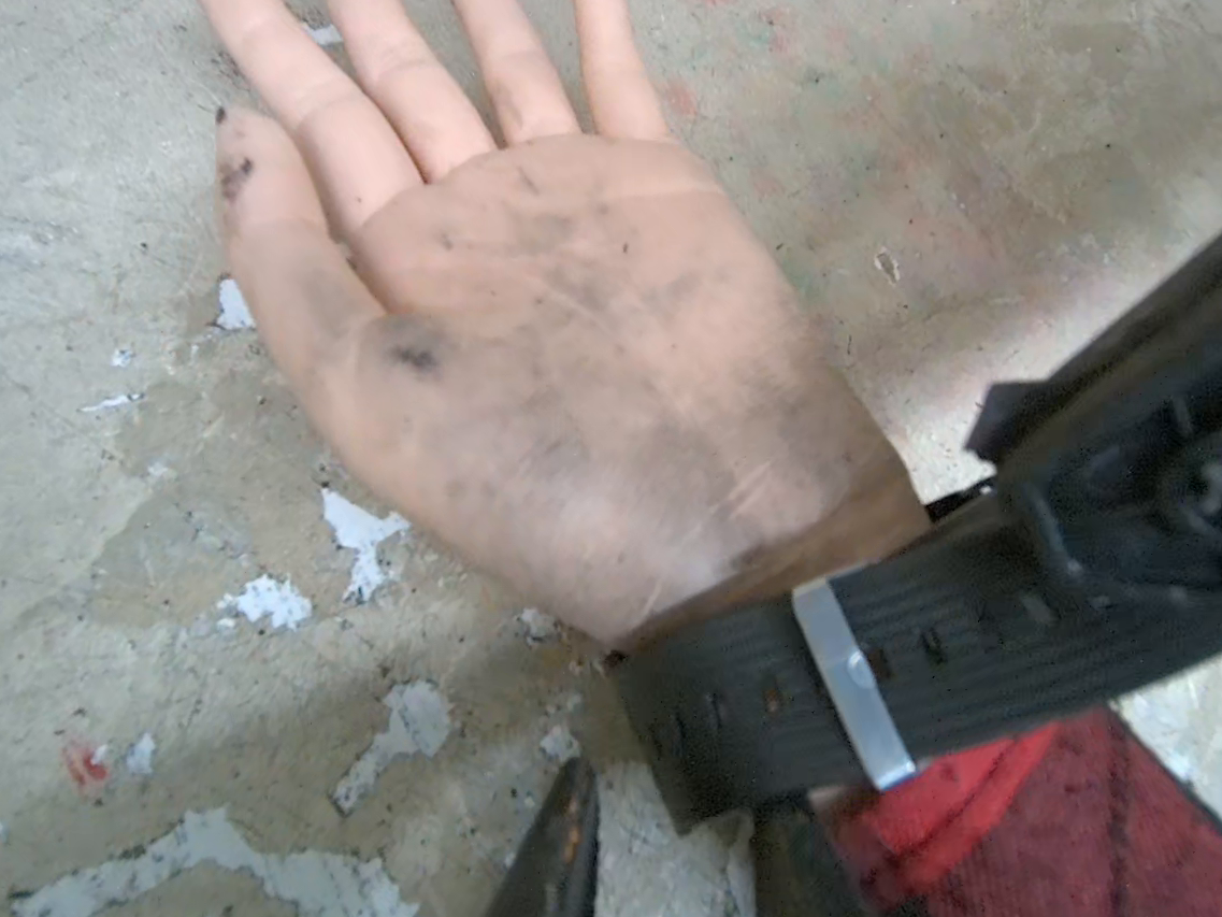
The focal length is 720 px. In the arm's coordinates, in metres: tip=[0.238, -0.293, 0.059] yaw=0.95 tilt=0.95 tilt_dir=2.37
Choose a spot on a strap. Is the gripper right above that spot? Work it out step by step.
Strap: at (992, 653)
Spot straight below the gripper: (681, 801)
Offset right in the image ~ 0.032 m
Offset up in the image ~ 0.014 m
Image right, in the arm's axes = (cos(yaw), sin(yaw)) = (cos(0.95), sin(0.95)) = (0.582, 0.813)
Image up, in the arm's axes = (-sin(yaw), cos(yaw)) = (-0.813, 0.582)
Move = offset right * image right + offset up * image up = 0.032 * (0.582, 0.813) + 0.014 * (-0.813, 0.582) = (0.007, 0.034) m
Target = tip + move = (0.238, -0.293) + (0.007, 0.034) = (0.245, -0.259) m
Distance to move = sqrt(0.007**2 + 0.034**2) = 0.035 m
Lined up (within 0.02 m)? 0.035 >= 0.02, so no
